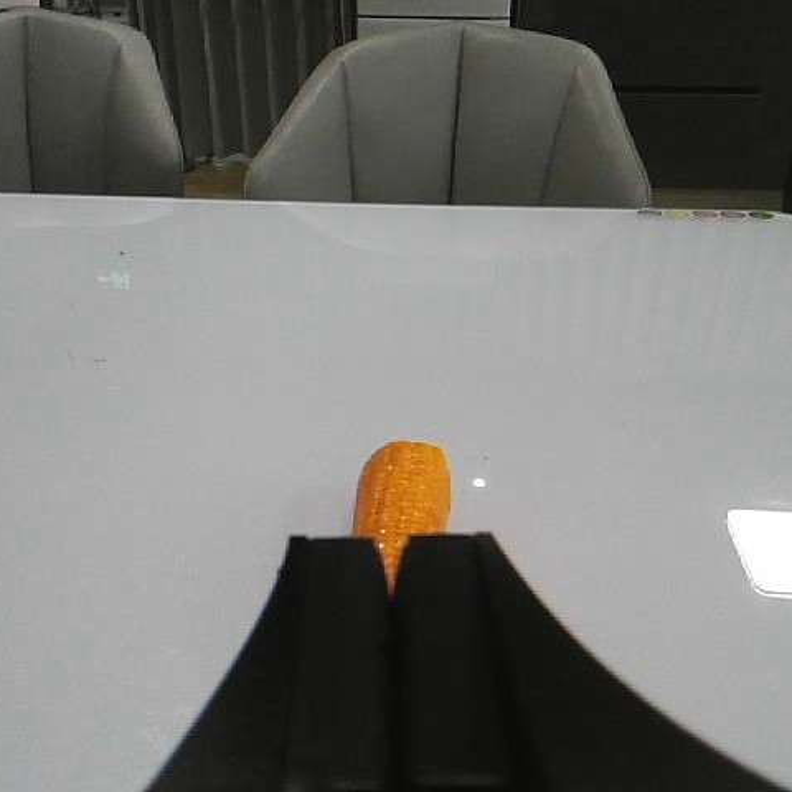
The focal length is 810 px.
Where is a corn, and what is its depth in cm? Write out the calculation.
Location: (405, 482)
Edge pixels: (355, 508), (446, 520)
Span in pixels = sqrt((446 - 355)**2 + (520 - 508)**2) = 92 px
Actual span ~ 4.0 cm
Depth = focal length * actual span / span in pixels = 810 * 4.0 / 92 = 35.2 cm
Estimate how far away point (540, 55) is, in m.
0.99
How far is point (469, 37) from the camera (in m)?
1.04
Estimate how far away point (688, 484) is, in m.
0.43
